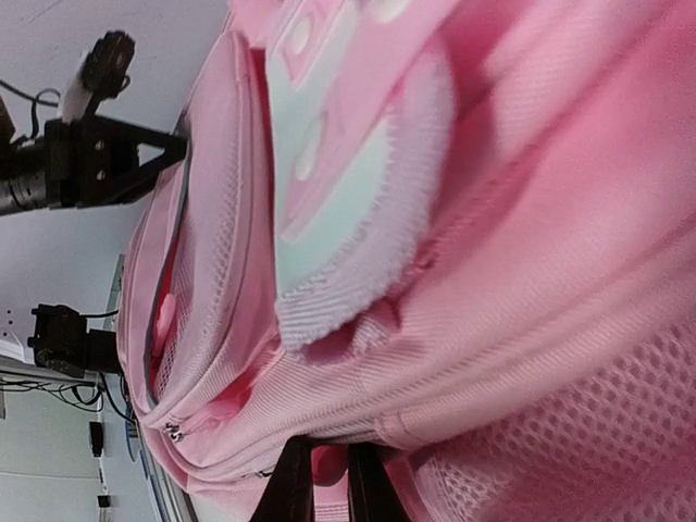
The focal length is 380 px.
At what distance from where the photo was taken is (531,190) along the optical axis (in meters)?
0.068

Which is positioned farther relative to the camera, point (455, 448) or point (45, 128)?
point (45, 128)

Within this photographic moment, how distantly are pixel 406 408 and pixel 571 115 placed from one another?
0.235 ft

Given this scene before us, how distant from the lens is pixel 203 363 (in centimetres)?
11.3

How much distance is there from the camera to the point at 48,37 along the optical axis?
354 mm

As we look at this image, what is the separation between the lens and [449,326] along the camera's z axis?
0.230 ft

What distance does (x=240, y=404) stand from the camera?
113 mm

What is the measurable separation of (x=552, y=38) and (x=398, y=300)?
0.068 metres

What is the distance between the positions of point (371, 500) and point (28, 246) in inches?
27.24

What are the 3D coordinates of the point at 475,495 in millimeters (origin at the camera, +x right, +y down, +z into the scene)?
(35, 60, 79)

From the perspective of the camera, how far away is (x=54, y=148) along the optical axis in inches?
7.60

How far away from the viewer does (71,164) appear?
0.668 ft

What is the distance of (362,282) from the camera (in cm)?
7.7

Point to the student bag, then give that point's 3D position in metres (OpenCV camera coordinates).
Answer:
(522, 272), at (0.034, 0.002, 0.064)

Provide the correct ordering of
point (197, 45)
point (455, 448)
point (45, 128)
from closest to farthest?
point (455, 448)
point (45, 128)
point (197, 45)

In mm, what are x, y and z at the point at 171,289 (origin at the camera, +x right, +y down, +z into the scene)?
(-81, 13, 167)

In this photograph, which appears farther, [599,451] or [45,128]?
[45,128]

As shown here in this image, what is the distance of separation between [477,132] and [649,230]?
40mm
